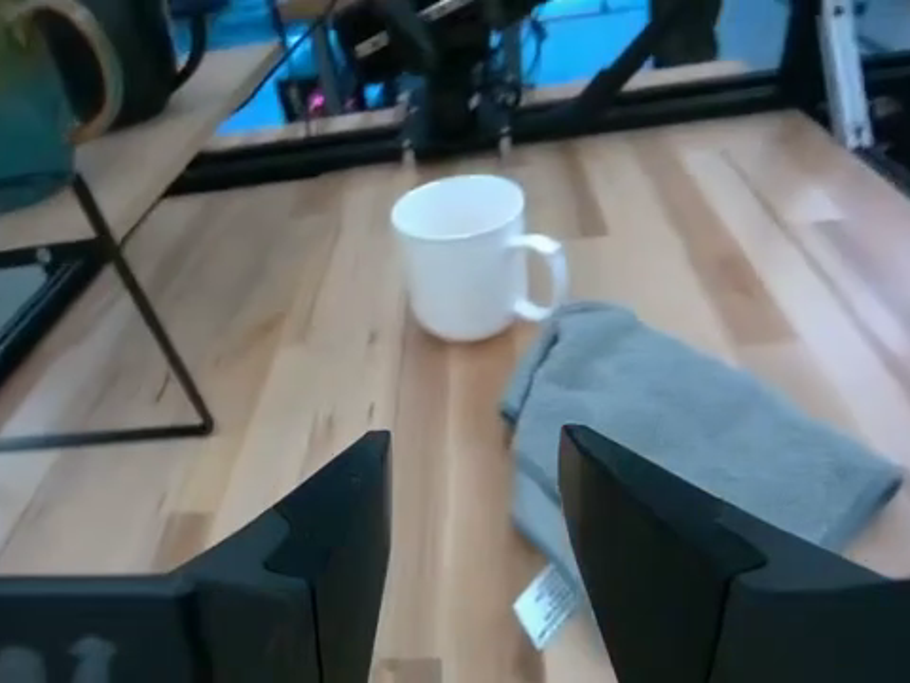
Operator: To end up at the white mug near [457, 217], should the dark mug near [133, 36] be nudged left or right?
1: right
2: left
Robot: 1
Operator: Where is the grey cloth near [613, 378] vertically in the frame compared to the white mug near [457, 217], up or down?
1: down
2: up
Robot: 1
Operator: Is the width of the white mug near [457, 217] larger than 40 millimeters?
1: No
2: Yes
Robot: 2
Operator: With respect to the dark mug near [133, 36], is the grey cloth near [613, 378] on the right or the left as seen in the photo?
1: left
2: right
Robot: 2
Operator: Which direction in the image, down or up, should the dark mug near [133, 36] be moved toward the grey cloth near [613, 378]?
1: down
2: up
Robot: 1
